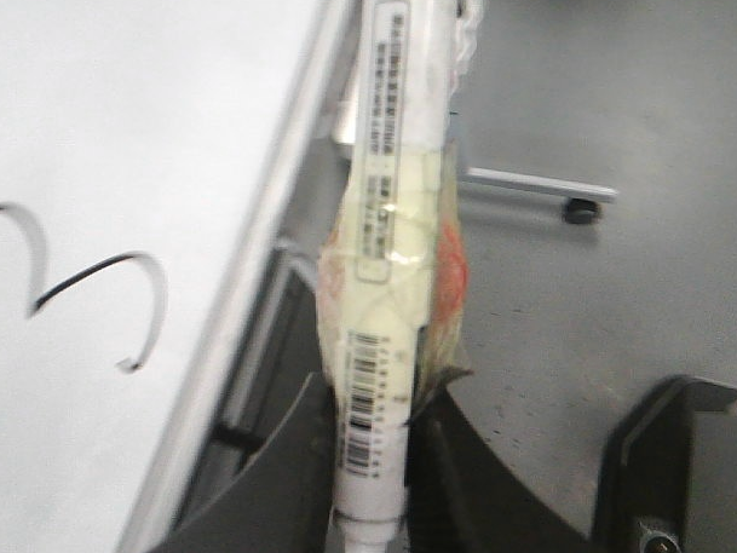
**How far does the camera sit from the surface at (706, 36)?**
About 126.8cm.

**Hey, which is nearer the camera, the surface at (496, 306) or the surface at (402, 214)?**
The surface at (402, 214).

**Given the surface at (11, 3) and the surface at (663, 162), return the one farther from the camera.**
The surface at (663, 162).

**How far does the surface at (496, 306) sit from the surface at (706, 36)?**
About 76.7cm.

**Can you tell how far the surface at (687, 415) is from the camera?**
About 86.0cm.

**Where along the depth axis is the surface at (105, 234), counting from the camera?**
About 26.4cm.

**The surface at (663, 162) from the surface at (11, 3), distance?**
About 119.4cm.

